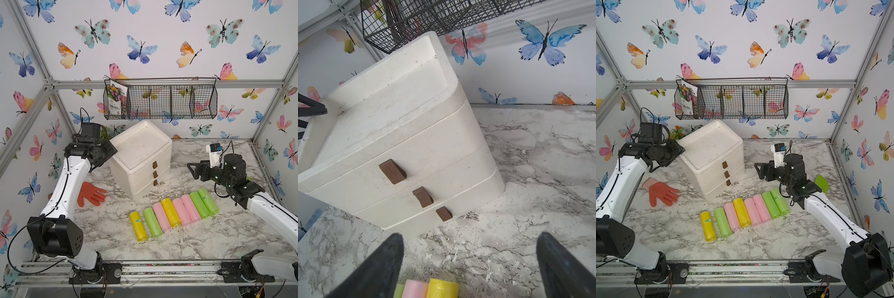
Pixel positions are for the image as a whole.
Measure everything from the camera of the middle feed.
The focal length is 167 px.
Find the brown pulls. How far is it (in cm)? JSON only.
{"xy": [393, 171], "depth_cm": 23.1}
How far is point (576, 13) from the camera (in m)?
0.326
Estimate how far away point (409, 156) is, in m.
0.230
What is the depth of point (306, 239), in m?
0.530
